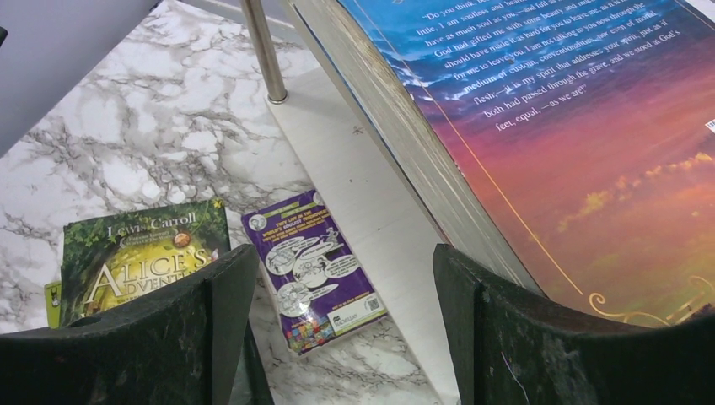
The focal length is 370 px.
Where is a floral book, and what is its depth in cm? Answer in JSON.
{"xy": [135, 251], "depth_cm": 35.7}
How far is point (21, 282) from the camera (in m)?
0.483
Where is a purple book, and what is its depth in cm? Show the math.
Location: (326, 299)
Opposite edges: (281, 202), (340, 335)
Apparent size = sqrt((340 - 281)**2 + (335 - 202)**2) = 145 px
True size ~ 19.0 cm
Depth = focal length * true size / apparent size = 370 * 19.0 / 145 = 48.5 cm
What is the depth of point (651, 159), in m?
0.119
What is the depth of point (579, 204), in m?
0.110
